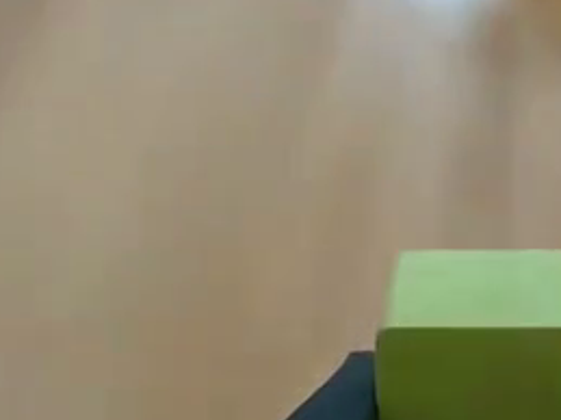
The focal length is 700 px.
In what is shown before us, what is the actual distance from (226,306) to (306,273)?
5.0 cm

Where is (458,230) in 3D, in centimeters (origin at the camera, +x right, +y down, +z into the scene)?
(11.4, 1.3, 44.0)

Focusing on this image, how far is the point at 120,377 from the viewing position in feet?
1.062

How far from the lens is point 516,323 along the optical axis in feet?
0.264

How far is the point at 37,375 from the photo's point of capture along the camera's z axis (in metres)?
0.313

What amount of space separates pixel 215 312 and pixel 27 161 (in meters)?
0.112

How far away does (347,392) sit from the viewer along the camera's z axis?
0.287 feet

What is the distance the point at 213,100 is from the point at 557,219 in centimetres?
25.2

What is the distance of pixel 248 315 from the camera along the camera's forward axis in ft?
1.183

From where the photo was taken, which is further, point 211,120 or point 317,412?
point 211,120

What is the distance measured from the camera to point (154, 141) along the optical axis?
392mm

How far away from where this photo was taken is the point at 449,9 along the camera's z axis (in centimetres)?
55.1

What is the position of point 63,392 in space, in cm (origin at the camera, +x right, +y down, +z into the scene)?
(-8.9, 7.8, 31.3)

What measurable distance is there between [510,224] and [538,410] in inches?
15.79

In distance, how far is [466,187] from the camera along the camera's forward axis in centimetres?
46.1

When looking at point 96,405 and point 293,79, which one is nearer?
point 96,405

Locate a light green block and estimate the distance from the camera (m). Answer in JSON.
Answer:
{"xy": [497, 384], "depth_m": 0.082}

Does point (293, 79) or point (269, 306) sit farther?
point (293, 79)
